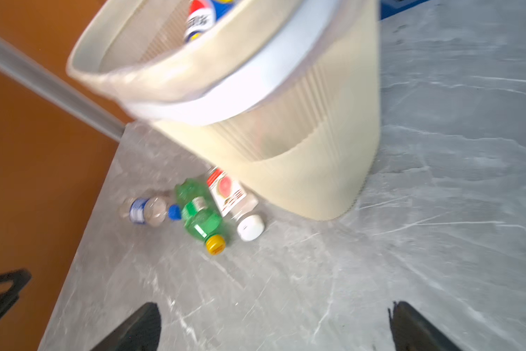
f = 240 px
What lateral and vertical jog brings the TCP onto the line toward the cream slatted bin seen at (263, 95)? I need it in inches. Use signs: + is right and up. (-0.2, 2.6)
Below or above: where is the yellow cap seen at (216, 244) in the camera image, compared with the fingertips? above
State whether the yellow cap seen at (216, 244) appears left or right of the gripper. left
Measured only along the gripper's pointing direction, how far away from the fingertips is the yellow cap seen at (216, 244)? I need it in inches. 9.2
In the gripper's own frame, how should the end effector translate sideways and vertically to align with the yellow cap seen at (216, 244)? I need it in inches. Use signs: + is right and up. (-3.5, -6.8)
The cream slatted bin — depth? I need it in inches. 5.4
